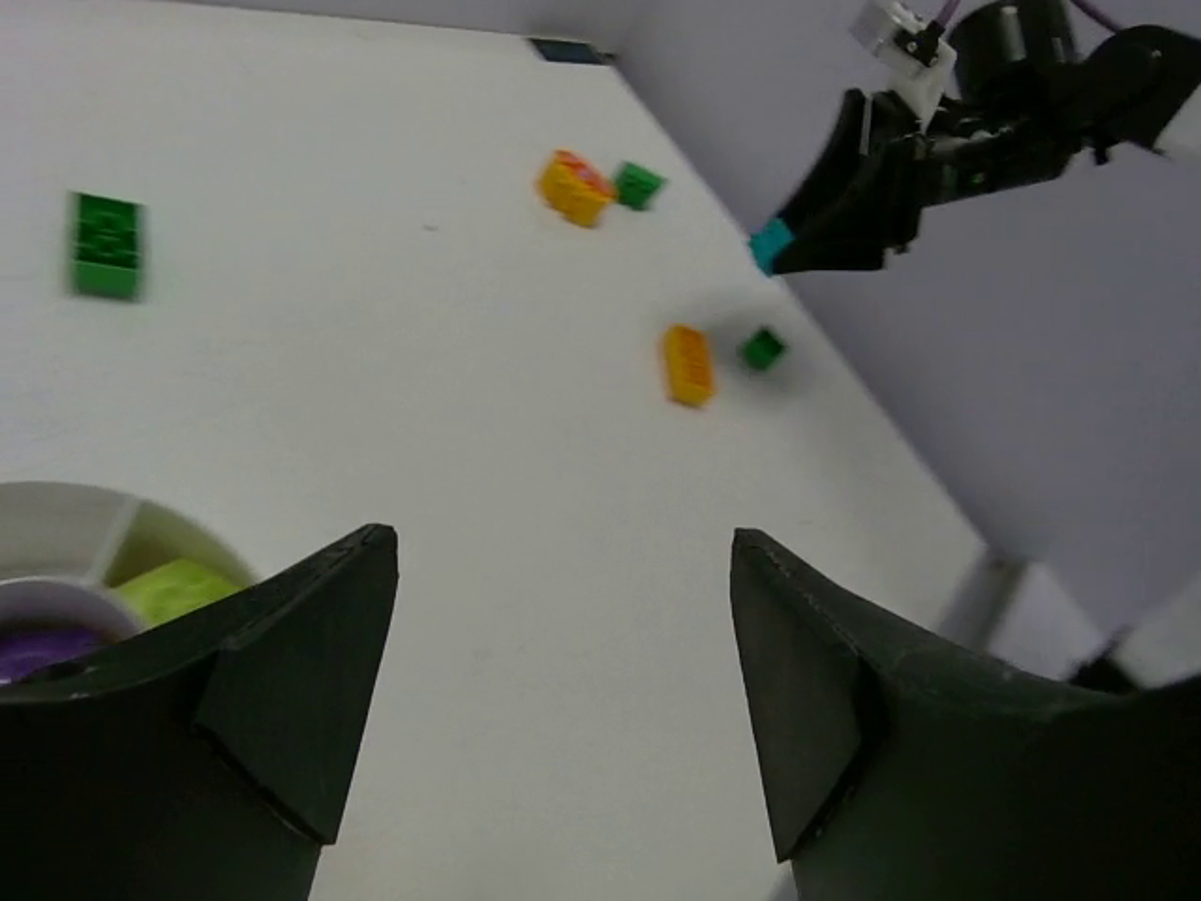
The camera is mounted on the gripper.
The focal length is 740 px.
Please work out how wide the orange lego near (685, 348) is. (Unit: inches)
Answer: 1.6
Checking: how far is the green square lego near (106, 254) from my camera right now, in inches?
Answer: 14.5
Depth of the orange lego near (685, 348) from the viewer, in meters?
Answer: 0.601
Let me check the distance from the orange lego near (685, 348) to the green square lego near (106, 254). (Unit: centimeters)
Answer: 39.9
